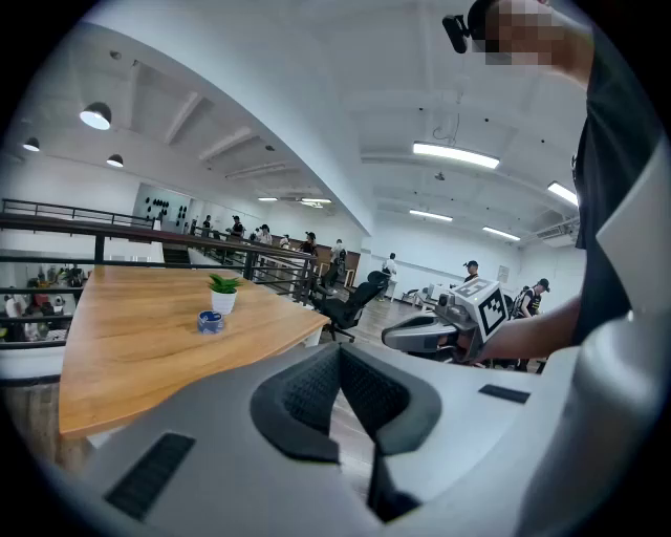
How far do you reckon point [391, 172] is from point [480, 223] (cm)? 361.8 centimetres
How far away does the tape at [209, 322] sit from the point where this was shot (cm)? 40.8 centimetres
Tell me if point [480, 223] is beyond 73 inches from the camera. Yes
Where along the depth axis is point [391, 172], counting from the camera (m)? 3.373 metres
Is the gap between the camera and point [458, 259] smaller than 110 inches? No
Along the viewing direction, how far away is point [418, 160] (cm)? 257.0 centimetres
